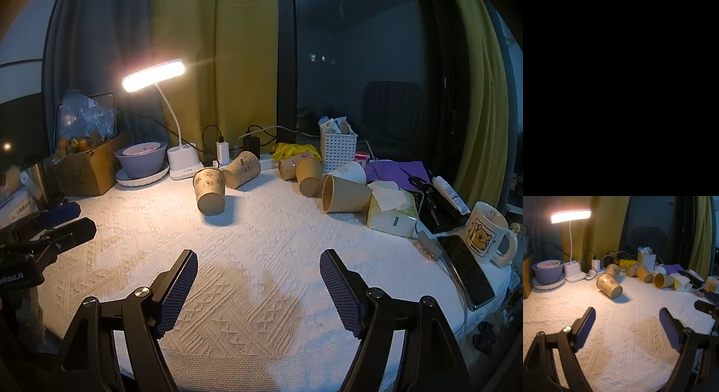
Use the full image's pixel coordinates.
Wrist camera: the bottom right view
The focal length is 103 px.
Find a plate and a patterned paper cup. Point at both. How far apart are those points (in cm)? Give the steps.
Plate: at (549, 286), depth ≈ 32.8 cm
Patterned paper cup: at (609, 285), depth ≈ 34.4 cm
Difference across the image ≈ 25.2 cm
Depth difference = 34.4 - 32.8 = 1.6 cm
Distance = sqrt(difference across the image^2 + depth difference^2) = sqrt(25.2^2 + 1.6^2) = 25.3 cm
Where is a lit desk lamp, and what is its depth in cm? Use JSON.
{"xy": [571, 216], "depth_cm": 26.5}
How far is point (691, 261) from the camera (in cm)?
101.6
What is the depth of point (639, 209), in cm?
68.1
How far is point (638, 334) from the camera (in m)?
0.230
